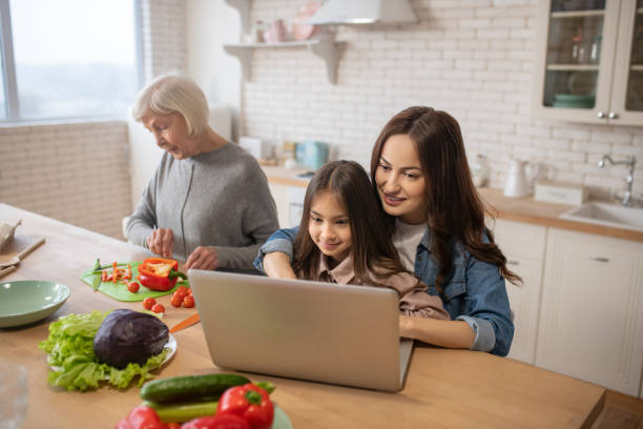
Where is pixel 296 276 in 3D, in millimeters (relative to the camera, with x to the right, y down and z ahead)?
(-72, 179, 1624)

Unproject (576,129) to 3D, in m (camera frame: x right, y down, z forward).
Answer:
(1.53, -0.51, 3.34)

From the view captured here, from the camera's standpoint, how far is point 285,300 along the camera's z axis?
106 cm

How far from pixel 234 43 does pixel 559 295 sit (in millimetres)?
3321

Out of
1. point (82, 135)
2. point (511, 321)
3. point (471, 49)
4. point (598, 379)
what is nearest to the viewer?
point (511, 321)

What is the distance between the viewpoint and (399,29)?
3.91 m

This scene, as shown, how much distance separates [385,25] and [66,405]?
3487 millimetres

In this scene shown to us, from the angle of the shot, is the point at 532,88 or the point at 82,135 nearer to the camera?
the point at 532,88

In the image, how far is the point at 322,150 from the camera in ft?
14.3

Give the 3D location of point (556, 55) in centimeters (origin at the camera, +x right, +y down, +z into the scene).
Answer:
(132, -90, 314)

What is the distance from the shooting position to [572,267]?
2.92 m

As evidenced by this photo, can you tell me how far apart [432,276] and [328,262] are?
0.29m

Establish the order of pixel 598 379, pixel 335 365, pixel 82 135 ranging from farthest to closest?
pixel 82 135, pixel 598 379, pixel 335 365

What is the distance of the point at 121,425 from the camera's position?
0.90m

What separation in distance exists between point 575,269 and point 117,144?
3775 millimetres

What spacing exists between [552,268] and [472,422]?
2.12 metres

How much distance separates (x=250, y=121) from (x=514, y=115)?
7.66 feet

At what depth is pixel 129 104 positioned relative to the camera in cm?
500

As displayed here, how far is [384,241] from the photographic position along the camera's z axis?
4.95ft

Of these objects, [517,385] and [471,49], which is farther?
[471,49]

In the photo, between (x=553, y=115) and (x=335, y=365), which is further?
(x=553, y=115)

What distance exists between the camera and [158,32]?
4.89 meters

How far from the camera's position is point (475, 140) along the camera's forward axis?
3736 millimetres
